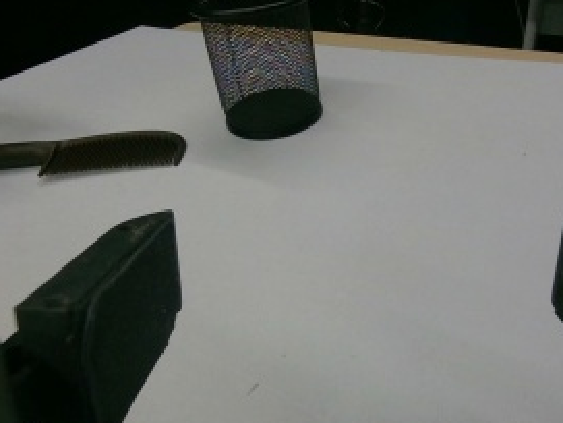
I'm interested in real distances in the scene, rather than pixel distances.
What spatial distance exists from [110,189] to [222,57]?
12.5cm

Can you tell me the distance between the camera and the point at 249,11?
0.295 m

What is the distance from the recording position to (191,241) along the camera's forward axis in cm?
27.6

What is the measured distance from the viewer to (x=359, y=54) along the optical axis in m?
0.472

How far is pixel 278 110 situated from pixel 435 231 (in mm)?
159

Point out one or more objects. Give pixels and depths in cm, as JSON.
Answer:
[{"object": "comb", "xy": [52, 152], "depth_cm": 37.5}]

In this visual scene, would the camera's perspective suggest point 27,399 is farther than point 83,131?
No

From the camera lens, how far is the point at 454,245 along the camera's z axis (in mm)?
235

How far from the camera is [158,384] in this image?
0.203 metres

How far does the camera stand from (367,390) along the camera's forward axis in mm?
182

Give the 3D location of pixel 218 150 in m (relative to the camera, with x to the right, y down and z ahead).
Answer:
(-0.048, -0.048, 0.358)

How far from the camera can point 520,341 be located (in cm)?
18.5

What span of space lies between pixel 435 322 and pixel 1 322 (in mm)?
221

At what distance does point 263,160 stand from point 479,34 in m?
1.719

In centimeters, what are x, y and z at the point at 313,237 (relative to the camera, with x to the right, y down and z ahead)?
(1.9, 1.5, 26.0)

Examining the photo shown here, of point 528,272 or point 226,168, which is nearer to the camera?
point 528,272

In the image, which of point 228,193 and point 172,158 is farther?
point 172,158

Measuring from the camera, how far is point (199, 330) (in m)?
0.222
